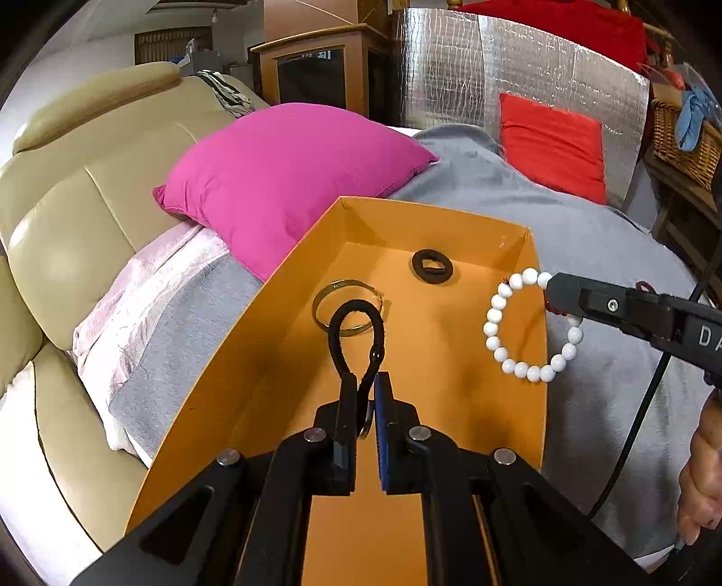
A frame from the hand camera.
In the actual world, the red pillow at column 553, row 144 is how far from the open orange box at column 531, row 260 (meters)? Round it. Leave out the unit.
0.80
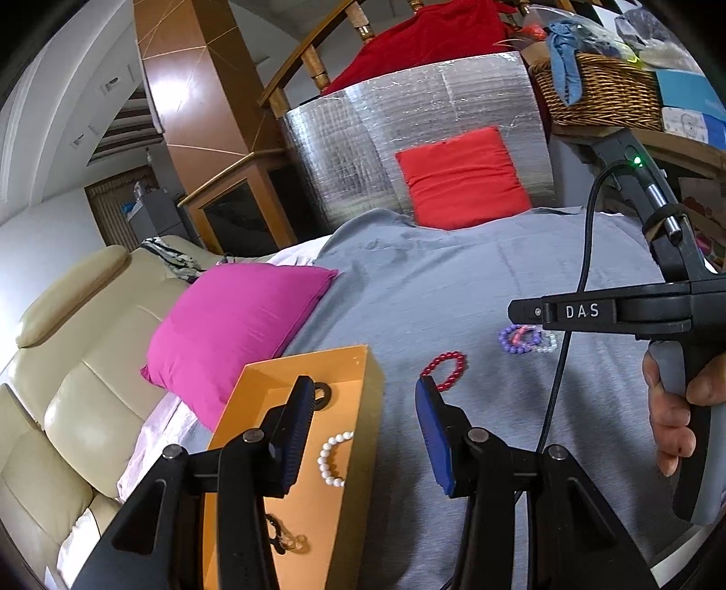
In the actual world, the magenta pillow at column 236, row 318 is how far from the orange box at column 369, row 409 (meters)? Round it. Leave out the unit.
0.31
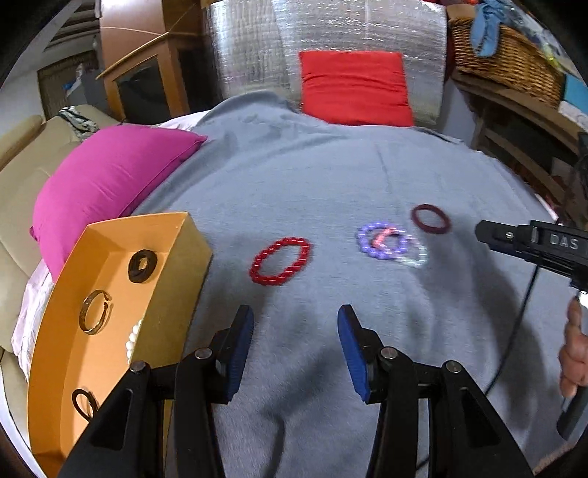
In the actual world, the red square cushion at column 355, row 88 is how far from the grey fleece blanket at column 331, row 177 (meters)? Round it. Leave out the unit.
0.55
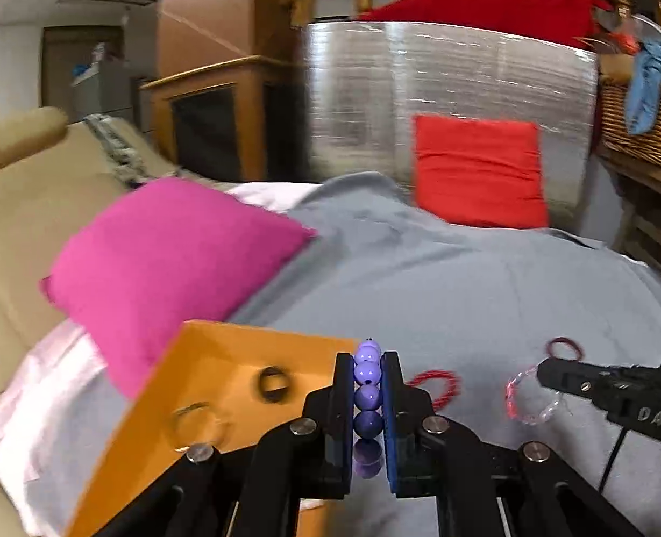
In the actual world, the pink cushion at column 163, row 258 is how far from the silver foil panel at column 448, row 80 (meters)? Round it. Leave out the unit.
0.95
